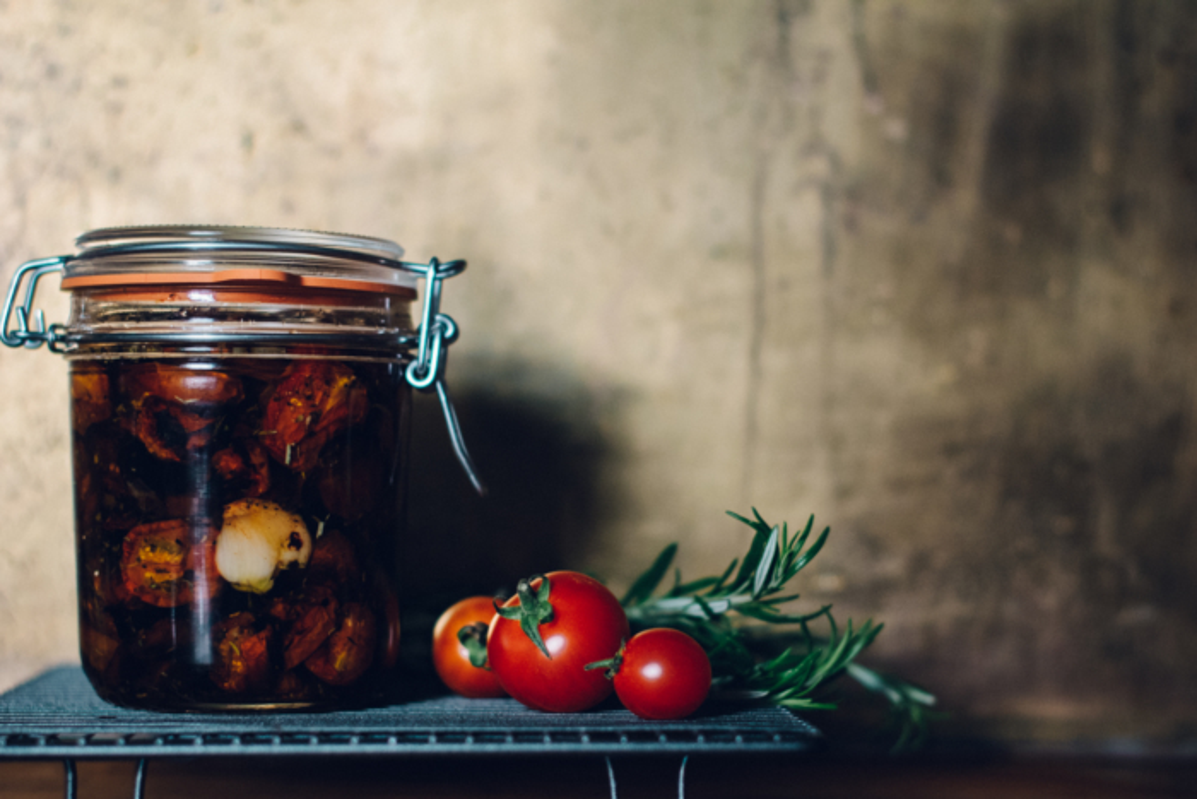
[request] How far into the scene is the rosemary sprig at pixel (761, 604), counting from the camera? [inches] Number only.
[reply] 15.0
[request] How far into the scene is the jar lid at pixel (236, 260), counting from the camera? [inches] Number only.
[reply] 13.6
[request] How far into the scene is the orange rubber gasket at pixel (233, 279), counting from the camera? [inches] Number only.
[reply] 13.2
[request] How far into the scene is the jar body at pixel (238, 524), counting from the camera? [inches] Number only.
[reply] 13.2
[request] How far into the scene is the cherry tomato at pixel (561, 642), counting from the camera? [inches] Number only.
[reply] 13.6
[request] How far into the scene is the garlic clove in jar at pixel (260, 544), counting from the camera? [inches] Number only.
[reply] 13.2
